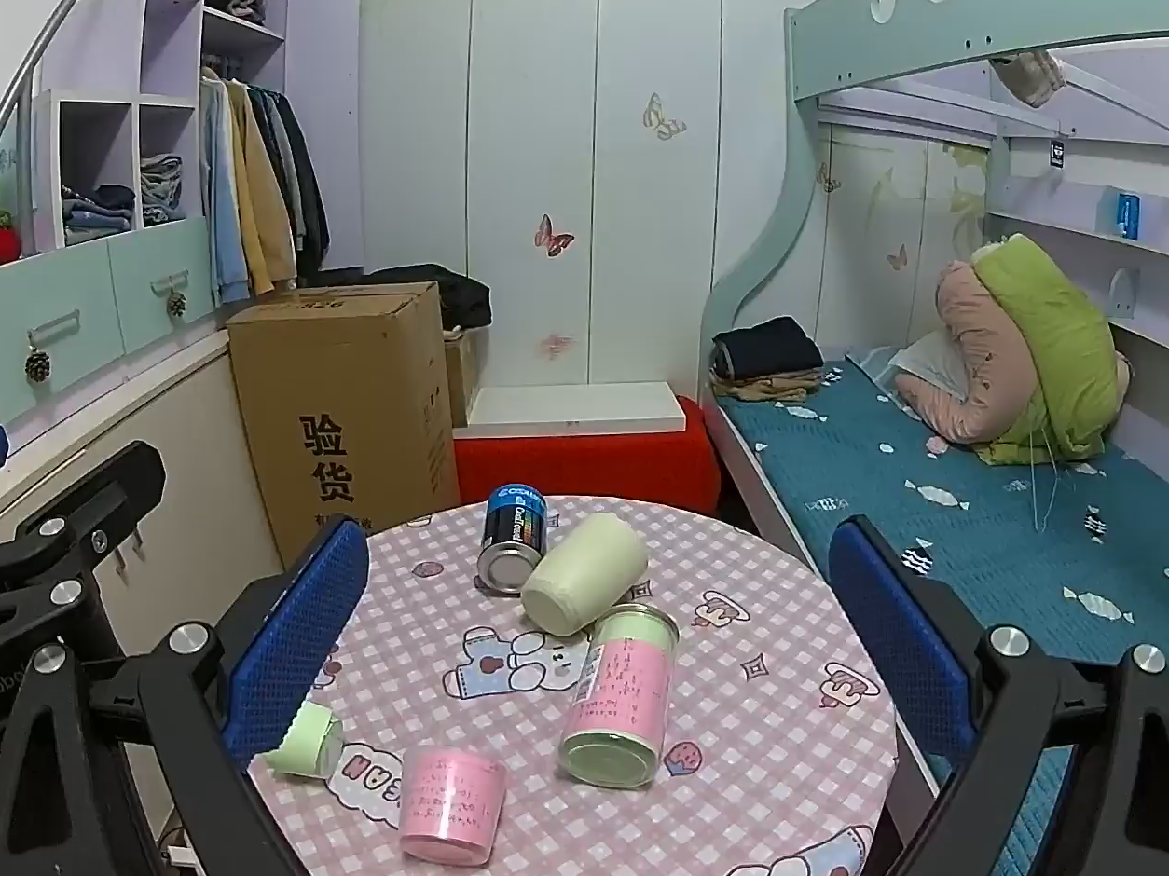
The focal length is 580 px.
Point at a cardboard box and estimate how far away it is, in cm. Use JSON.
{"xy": [461, 352], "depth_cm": 156.2}
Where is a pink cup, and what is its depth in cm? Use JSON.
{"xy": [451, 789], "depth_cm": 25.9}
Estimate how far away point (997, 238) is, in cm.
171.8
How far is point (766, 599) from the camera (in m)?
0.50
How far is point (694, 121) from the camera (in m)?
1.67
